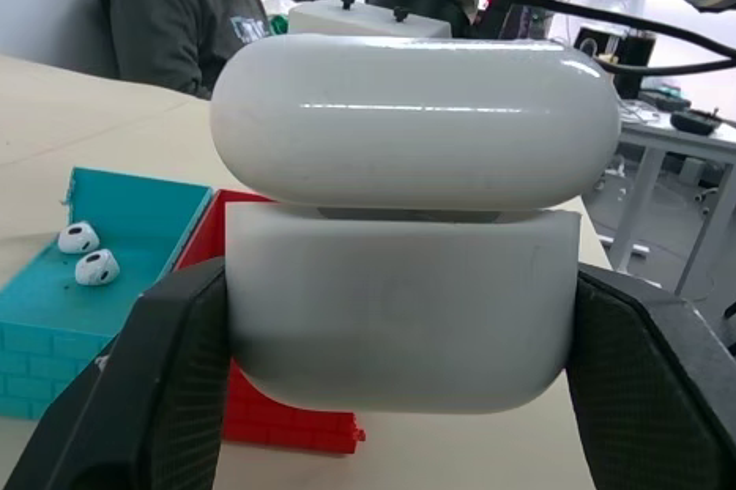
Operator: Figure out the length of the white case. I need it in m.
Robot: The object referred to as the white case is roughly 0.049 m long.
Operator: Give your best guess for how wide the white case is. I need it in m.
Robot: The white case is approximately 0.027 m in width.
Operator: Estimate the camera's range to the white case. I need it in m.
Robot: In camera coordinates, the white case has a depth of 0.082 m.
